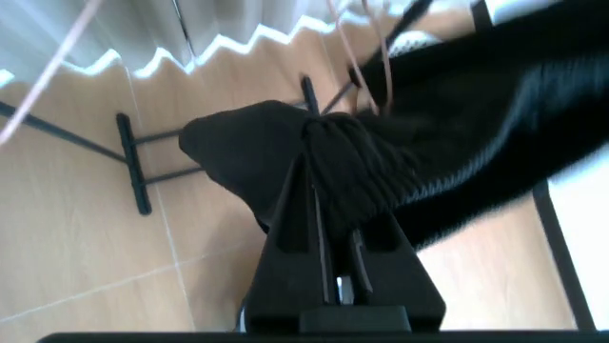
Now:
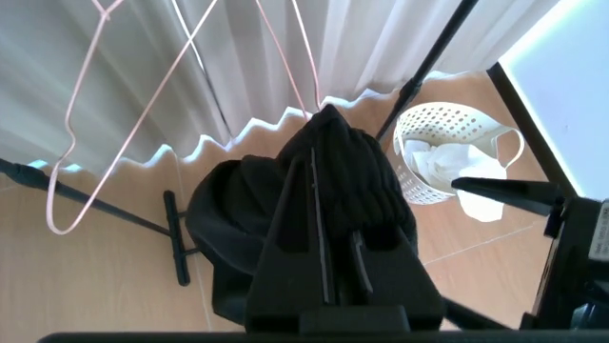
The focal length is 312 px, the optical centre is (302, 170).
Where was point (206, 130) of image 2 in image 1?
[162, 41]
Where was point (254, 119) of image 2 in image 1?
[221, 36]
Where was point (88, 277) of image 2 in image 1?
[31, 203]
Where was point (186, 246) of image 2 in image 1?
[145, 175]
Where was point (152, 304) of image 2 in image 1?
[110, 232]
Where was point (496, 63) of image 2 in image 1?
[481, 1]
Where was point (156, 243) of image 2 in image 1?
[110, 169]
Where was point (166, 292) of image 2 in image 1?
[126, 221]
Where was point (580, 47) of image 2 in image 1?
out of view
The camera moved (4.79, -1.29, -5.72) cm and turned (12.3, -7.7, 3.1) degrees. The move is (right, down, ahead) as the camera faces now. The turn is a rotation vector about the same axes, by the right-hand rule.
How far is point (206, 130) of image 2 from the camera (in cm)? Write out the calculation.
Match in image 1: (162, 41)
Lens distortion: small
Corrected for the turn = (162, 41) rotated by (-12.3, 7.7, -3.1) degrees = (212, 124)
Shift in x = 212 − 206 = 6 px, too small to triangulate
Depth by eye ≈ 135.0 cm
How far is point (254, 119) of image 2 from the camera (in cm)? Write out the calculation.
Match in image 1: (221, 36)
Lens distortion: small
Corrected for the turn = (221, 36) rotated by (-12.3, 7.7, -3.1) degrees = (263, 115)
Shift in x = 263 − 254 = 9 px, too small to triangulate
Depth by eye ≈ 147.0 cm
